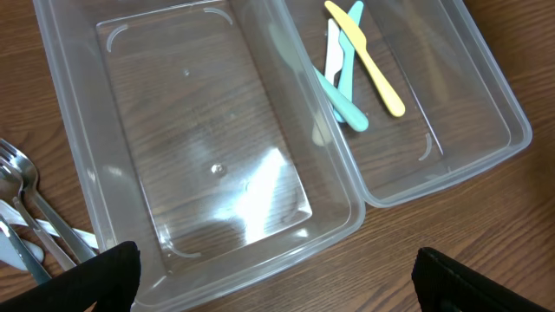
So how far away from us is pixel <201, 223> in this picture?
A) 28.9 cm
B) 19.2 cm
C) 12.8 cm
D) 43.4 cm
A

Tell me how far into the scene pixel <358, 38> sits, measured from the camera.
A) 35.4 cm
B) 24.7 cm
A

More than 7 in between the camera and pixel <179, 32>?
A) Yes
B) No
A

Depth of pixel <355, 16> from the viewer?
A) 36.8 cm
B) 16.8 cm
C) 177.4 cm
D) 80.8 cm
A

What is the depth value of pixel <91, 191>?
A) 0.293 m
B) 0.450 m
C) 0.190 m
C

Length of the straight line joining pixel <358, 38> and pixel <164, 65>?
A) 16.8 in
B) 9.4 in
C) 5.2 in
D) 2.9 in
B

